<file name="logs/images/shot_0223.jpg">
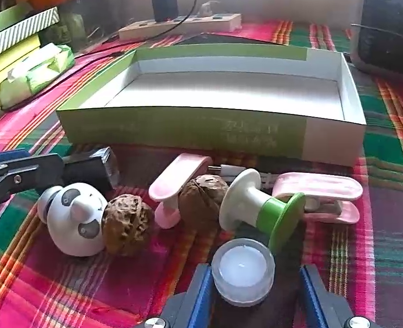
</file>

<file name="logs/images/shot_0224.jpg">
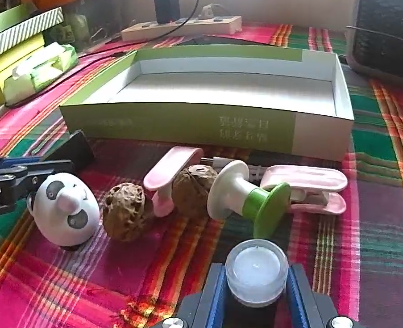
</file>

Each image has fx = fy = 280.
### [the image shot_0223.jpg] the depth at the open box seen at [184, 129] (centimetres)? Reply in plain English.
Estimated at 19 centimeters.

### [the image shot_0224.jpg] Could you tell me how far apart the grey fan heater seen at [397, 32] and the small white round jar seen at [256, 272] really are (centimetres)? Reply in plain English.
Around 31 centimeters.

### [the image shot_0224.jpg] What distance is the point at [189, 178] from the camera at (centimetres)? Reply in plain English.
That's 14 centimeters.

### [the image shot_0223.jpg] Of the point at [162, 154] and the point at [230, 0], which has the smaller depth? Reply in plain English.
Should be the point at [162, 154].

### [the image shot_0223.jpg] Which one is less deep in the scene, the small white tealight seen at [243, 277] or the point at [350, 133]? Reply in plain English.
The small white tealight seen at [243, 277] is closer to the camera.

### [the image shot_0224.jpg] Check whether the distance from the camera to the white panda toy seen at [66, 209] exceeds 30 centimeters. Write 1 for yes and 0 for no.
0

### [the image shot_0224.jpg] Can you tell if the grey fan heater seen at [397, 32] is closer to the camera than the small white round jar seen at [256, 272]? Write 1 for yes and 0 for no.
0

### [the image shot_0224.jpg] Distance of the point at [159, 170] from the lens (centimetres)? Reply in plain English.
The depth is 16 centimeters.

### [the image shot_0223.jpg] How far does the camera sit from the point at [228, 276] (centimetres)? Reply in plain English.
11 centimeters or so.

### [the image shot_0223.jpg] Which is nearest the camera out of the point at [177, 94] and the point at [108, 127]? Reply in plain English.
The point at [108, 127] is closer.

